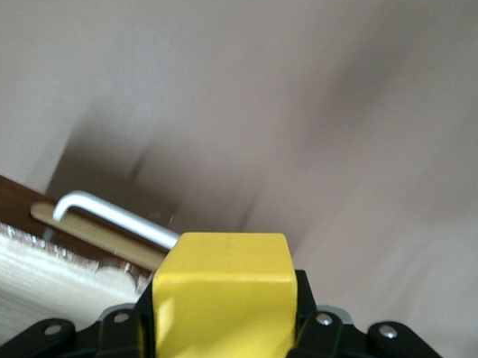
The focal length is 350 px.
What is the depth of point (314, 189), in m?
0.513
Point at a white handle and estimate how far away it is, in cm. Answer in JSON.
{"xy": [144, 228], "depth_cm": 35.1}
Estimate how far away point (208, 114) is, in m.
0.472
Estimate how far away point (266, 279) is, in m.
0.130
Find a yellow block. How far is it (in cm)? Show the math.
Position in the image: (225, 286)
Opposite edges: (153, 304), (296, 304)
Size in the image = 296 - 153 = 143 px
True size ≈ 5.3 cm
Depth = focal length · true size / size in the image = 350 · 5.3 / 143 = 13.0 cm
